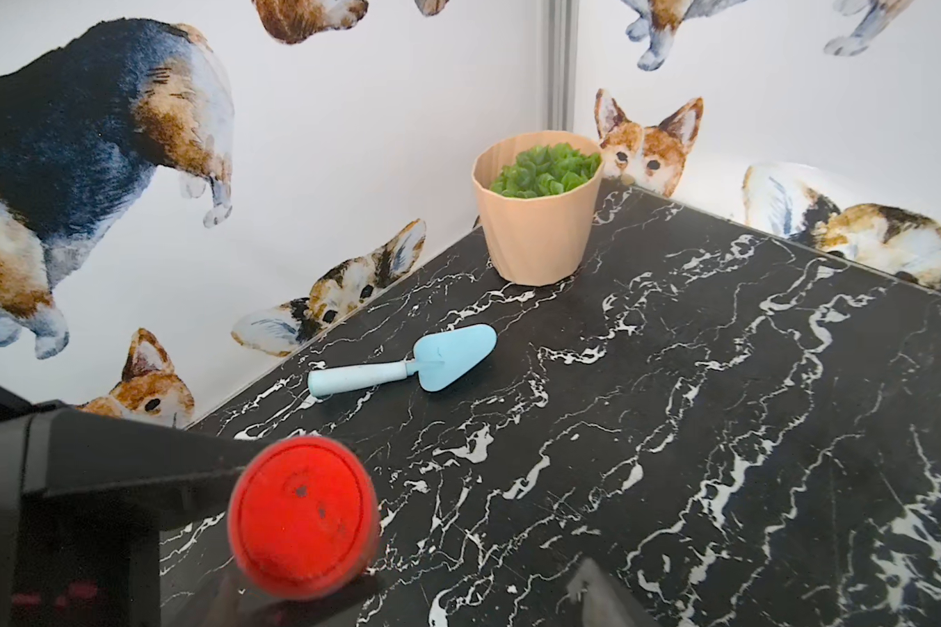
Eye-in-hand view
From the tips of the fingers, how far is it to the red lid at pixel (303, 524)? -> Roughly 0.027 m.
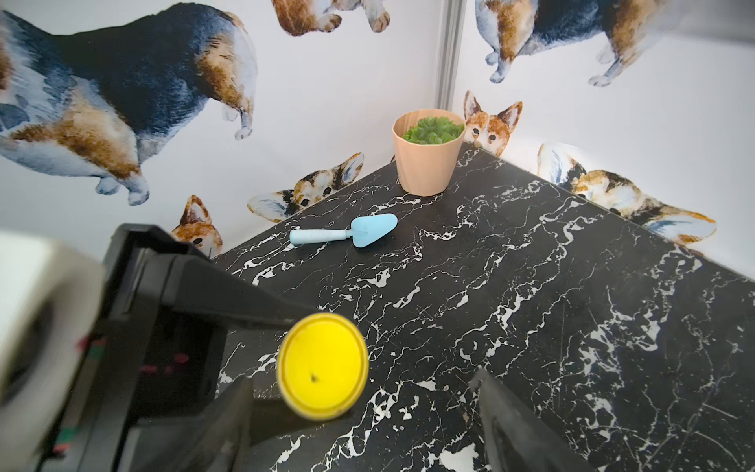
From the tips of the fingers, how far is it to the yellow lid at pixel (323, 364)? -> Roughly 0.018 m.
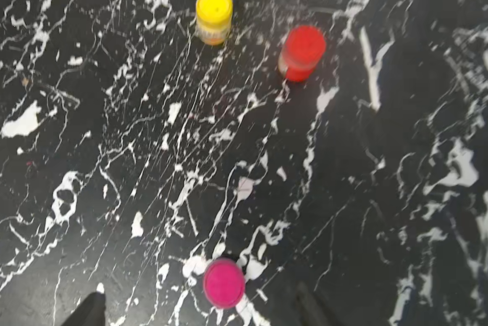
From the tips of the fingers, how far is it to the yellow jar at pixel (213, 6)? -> Roughly 0.227 m.
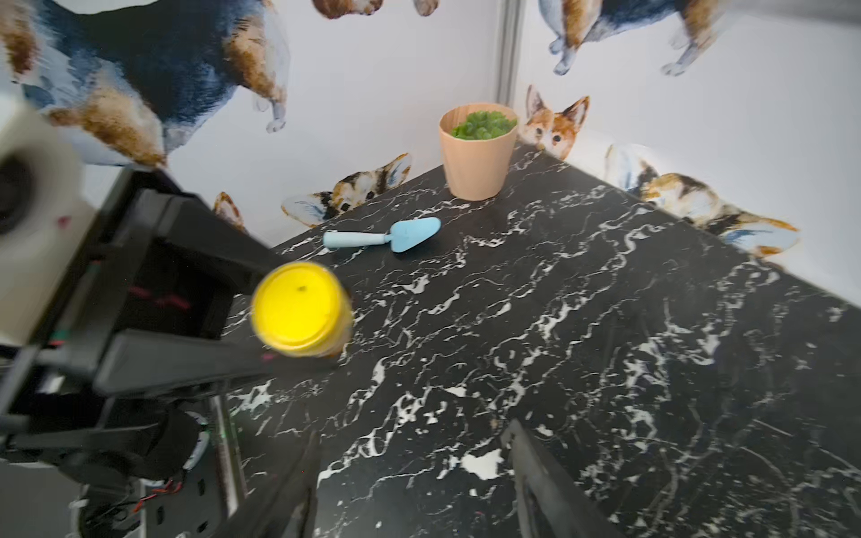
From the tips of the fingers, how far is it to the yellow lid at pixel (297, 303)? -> Roughly 0.058 m.
